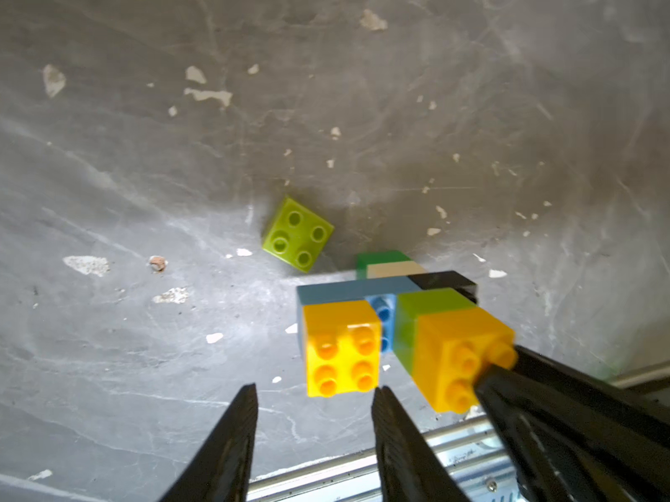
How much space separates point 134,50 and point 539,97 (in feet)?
0.815

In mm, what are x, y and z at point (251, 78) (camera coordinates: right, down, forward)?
(-46, -88, 148)

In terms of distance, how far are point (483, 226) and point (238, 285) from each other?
0.595 ft

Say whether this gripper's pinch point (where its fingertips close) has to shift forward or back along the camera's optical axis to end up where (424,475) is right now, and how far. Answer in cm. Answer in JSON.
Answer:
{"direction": "back", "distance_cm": 3.3}

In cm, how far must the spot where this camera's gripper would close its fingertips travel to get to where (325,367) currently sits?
2.1

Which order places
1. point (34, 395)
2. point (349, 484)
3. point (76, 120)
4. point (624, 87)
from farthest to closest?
point (349, 484), point (624, 87), point (34, 395), point (76, 120)

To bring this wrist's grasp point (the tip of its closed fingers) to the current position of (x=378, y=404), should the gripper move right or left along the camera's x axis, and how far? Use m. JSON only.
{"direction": "right", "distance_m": 0.022}

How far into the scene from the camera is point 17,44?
4.57 inches

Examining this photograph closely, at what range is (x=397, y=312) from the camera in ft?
0.465

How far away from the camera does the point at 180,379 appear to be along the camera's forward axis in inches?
7.31

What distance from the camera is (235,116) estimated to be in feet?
0.496

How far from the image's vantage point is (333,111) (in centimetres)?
16.5

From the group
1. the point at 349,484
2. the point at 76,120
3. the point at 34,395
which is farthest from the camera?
the point at 349,484

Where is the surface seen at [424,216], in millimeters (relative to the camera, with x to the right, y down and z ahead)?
(62, -23, 203)

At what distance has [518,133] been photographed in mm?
205

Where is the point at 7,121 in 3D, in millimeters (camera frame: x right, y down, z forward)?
(-161, -59, 122)

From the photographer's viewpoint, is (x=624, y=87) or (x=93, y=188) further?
(x=624, y=87)

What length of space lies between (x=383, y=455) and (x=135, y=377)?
0.570 feet

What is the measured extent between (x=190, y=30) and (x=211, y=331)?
163 mm

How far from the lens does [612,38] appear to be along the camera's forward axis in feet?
0.671

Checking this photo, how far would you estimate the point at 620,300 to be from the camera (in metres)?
0.287

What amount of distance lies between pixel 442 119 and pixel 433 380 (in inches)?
5.83

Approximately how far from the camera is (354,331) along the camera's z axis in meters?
0.118

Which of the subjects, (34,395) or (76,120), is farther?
(34,395)

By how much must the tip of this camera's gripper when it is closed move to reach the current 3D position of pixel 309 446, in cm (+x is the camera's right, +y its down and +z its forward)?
(-1.4, 10.4, 13.9)

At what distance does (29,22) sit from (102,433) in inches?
8.94
